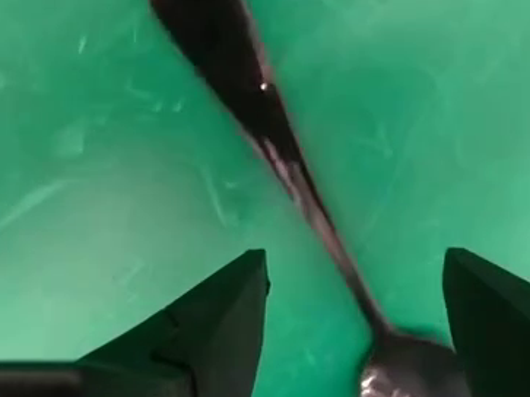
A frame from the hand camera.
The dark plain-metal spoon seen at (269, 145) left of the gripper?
yes

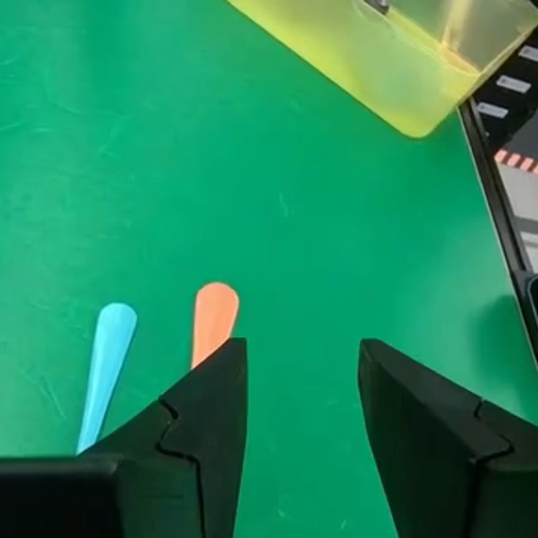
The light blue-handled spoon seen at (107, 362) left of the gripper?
yes

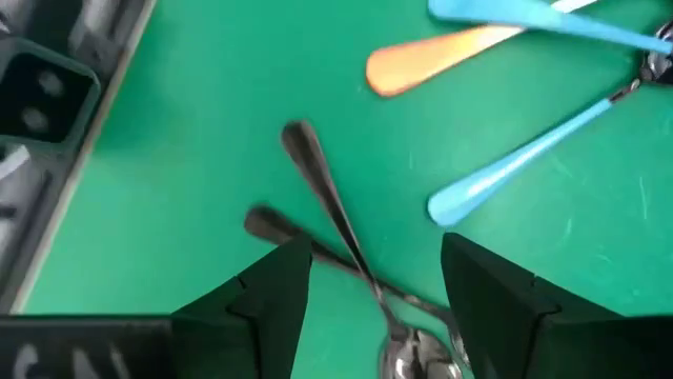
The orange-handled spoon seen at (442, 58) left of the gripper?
no

